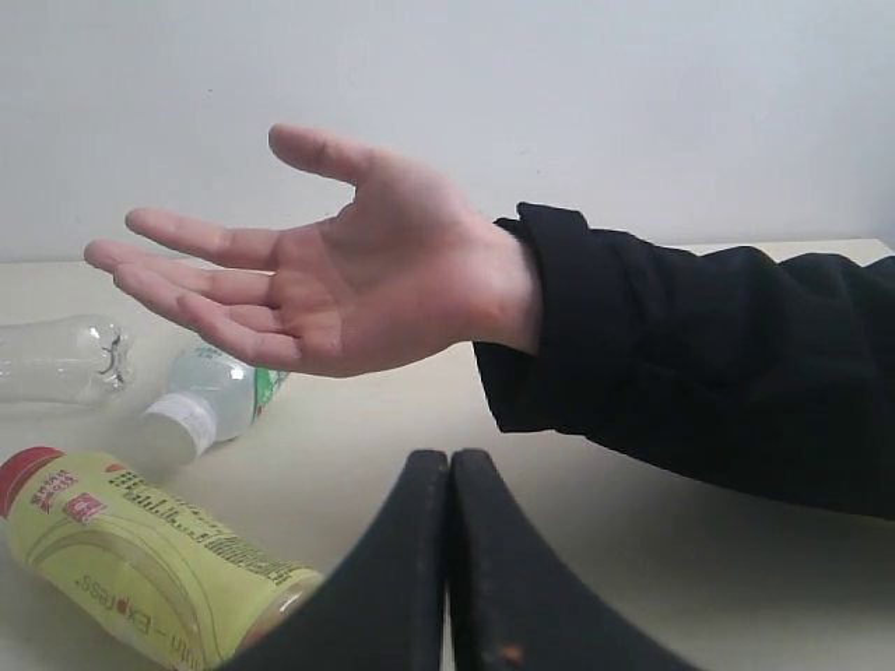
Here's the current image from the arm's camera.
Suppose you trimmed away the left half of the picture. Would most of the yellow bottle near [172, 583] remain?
No
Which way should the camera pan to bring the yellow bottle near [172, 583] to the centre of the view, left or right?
Left
